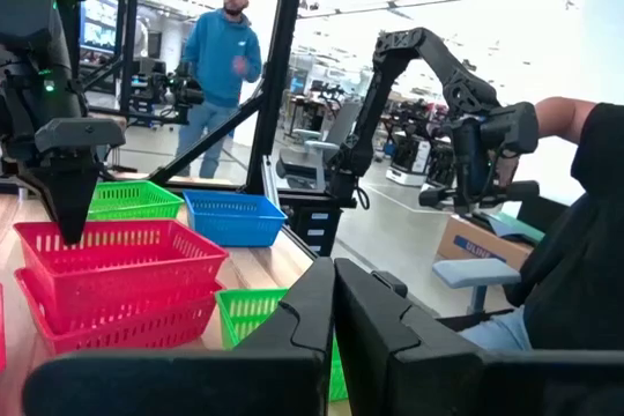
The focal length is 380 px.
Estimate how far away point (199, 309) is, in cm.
36.3
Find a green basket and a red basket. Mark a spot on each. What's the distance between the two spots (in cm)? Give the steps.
Green basket: pixel (247, 306), depth ≈ 38.0 cm
Red basket: pixel (109, 273), depth ≈ 28.8 cm
Gap across the image ≈ 10.6 cm
Depth gap = 38.0 - 28.8 = 9.2 cm
Distance = √(gap across the image² + depth gap²) = √(10.6² + 9.2²) = 14.0 cm
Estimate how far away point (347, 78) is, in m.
4.028
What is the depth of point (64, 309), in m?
0.276
